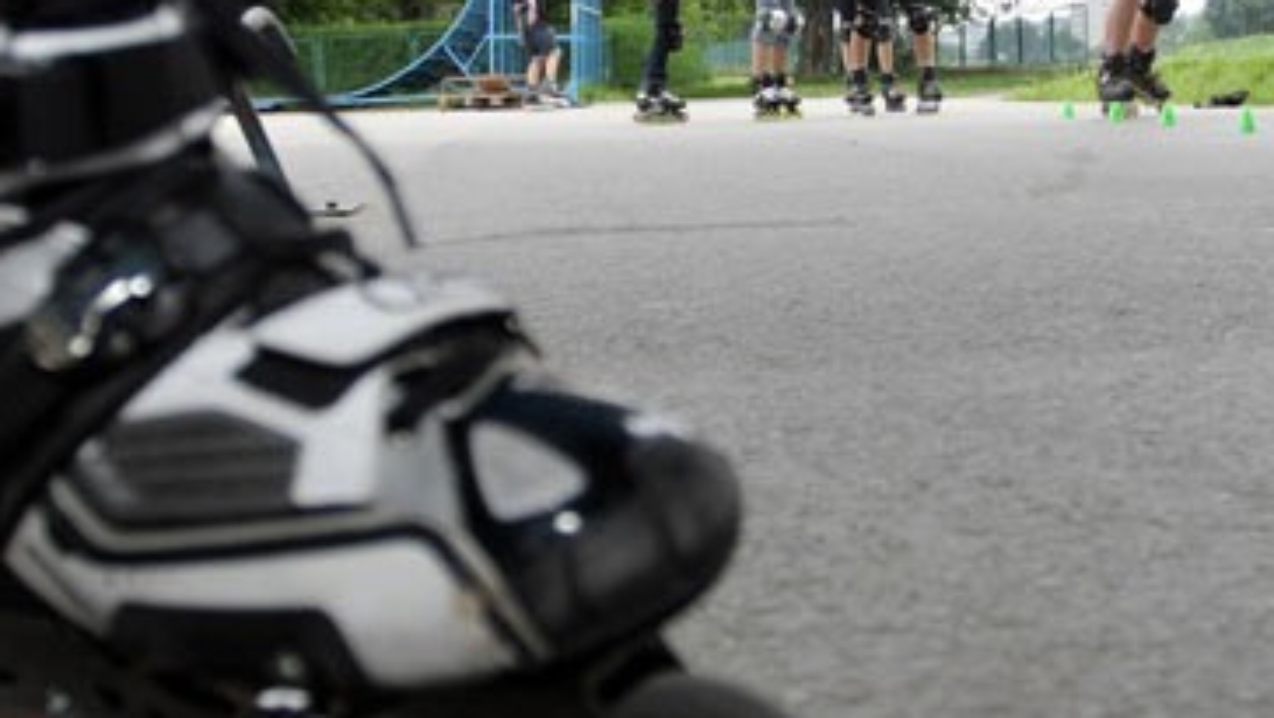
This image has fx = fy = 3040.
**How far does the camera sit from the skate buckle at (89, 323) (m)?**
0.995 m

